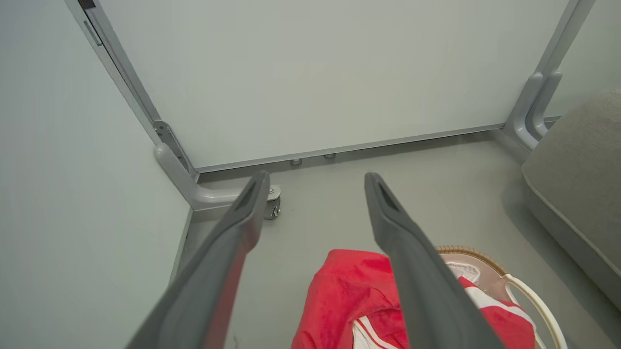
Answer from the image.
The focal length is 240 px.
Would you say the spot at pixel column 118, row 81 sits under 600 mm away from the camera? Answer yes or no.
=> yes
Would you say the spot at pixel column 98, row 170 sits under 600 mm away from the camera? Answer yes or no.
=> yes
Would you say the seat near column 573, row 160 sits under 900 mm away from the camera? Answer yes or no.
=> yes
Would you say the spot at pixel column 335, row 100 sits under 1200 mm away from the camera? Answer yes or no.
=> yes
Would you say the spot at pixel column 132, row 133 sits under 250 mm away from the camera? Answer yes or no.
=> no
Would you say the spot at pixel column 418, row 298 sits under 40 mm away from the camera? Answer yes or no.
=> no
